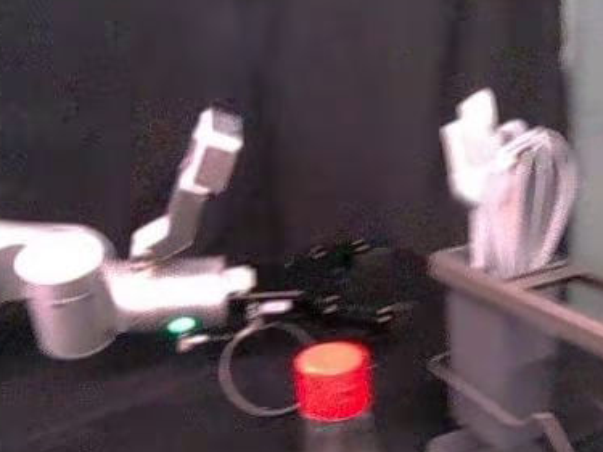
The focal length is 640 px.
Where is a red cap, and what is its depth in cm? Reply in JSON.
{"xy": [330, 370], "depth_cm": 25.6}
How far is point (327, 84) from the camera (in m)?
0.923
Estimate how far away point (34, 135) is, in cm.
79.3
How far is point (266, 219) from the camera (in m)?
0.959
